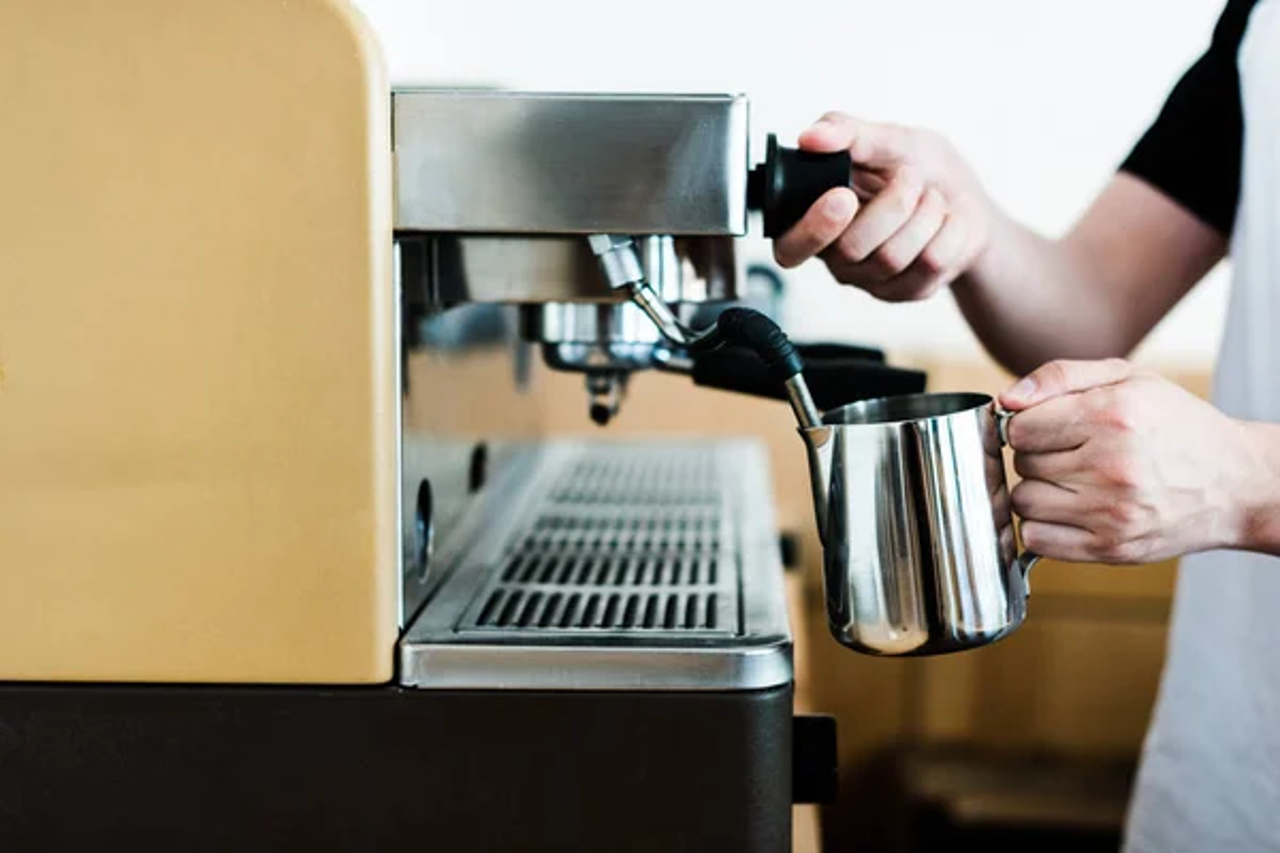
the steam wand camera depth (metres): 0.899
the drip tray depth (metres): 1.056
